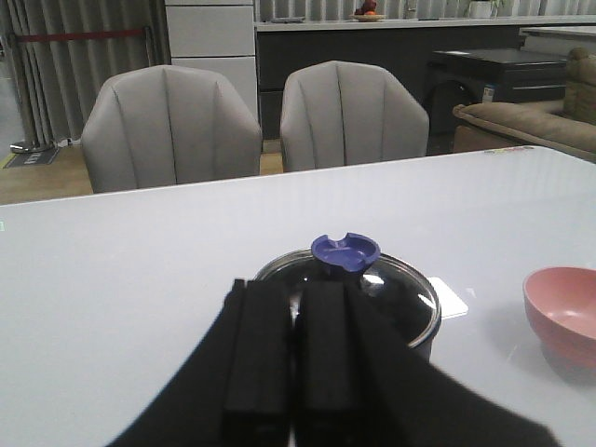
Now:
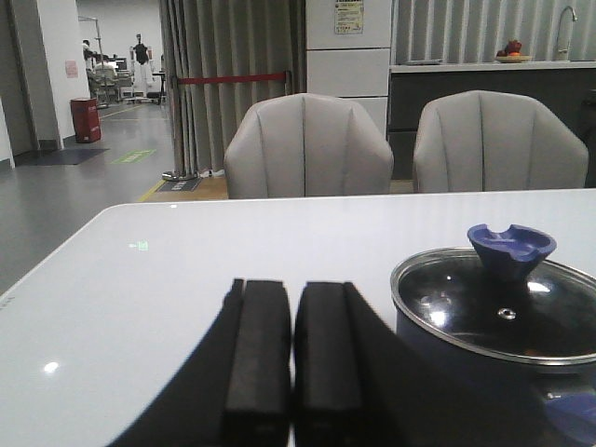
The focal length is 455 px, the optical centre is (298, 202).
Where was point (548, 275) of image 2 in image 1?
[381, 269]
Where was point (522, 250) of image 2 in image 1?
[356, 256]
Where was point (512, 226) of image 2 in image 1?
[347, 234]
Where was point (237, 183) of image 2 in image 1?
[99, 168]
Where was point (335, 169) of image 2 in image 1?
[205, 144]
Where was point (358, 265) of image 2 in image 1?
[228, 259]
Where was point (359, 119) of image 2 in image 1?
[225, 94]
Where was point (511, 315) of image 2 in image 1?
hidden
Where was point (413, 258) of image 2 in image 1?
[273, 262]
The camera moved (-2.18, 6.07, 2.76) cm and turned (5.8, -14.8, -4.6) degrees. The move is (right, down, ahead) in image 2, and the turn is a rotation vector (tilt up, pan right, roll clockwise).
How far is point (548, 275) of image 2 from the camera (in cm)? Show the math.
Match in image 1: (381, 269)
Lens distortion: small
Without the rotation = (381, 269) rotated by (-5.8, 14.8, 4.6) degrees = (506, 337)
Parallax in y = 337 - 275 = 62 px
Pixels from centre = 337 - 202 = 135 px
Depth = (focal length × move down - pixels from centre × move ahead) / parallax = (455 × 6.07 - 135 × 2.76) / 62 = (2761.85 - 372.6) / 62 = 2389.25 / 62 = 38.5 cm
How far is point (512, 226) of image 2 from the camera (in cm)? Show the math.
Match in image 1: (347, 234)
Lens distortion: small
Without the rotation = (347, 234) rotated by (-5.8, 14.8, 4.6) degrees = (469, 294)
Parallax in y = 294 - 226 = 68 px
Pixels from centre = 294 - 202 = 92 px
Depth = (focal length × move down - pixels from centre × move ahead) / parallax = (455 × 6.07 - 92 × 2.76) / 68 = (2761.85 - 253.92) / 68 = 2507.93 / 68 = 36.9 cm
